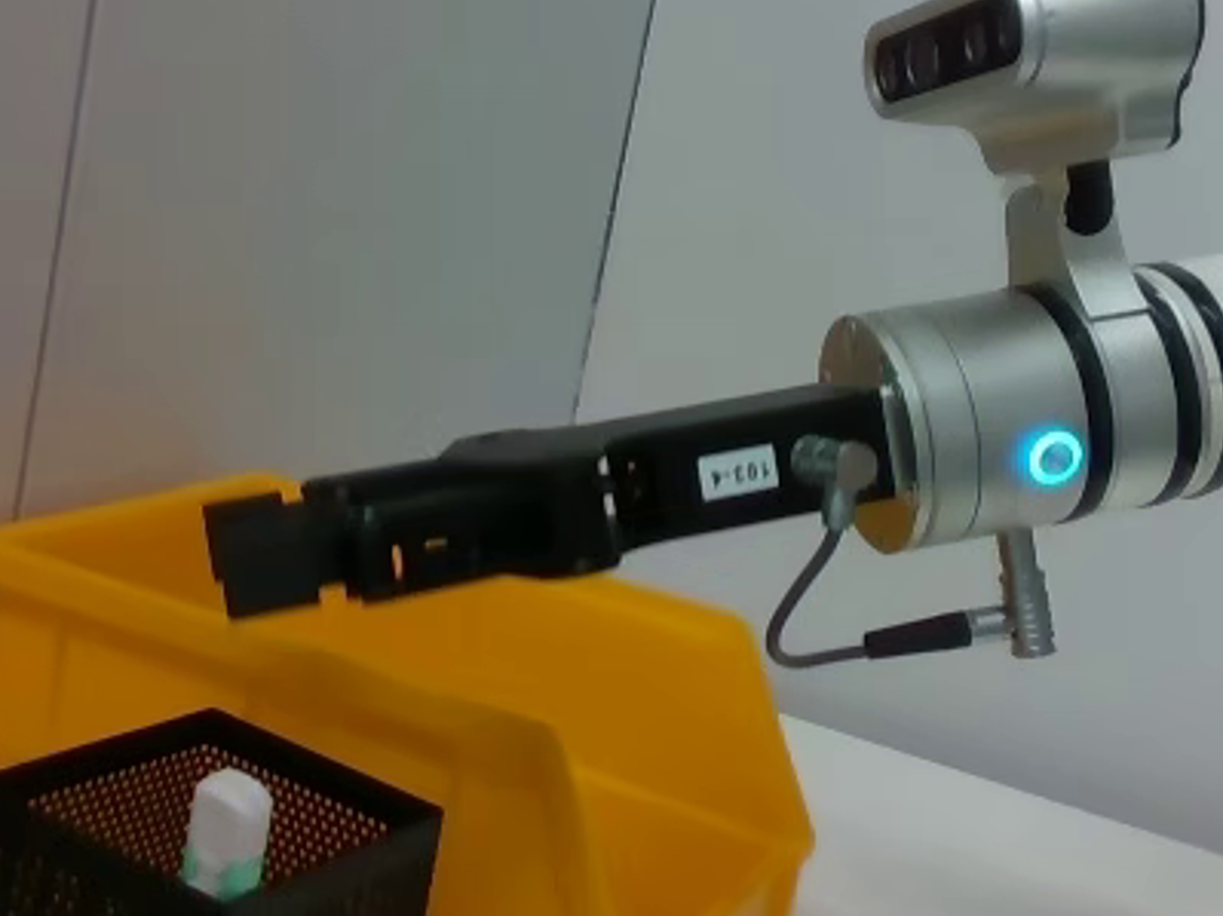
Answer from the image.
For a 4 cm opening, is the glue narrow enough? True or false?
True
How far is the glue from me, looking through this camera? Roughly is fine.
Approx. 36 cm
